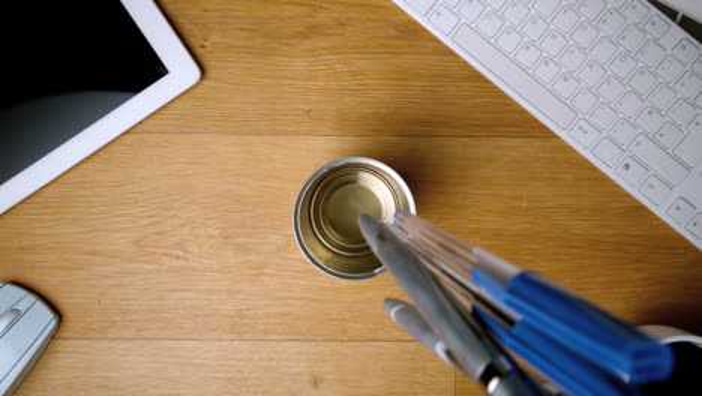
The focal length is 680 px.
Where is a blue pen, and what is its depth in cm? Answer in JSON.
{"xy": [545, 309], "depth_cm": 25.9}
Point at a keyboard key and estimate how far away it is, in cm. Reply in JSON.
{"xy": [515, 77], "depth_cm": 46.8}
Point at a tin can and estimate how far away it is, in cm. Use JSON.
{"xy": [342, 213], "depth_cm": 45.7}
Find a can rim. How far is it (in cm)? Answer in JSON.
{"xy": [305, 192], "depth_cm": 43.4}
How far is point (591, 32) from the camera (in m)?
0.463
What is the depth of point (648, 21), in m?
0.460
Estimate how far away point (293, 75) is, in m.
0.482
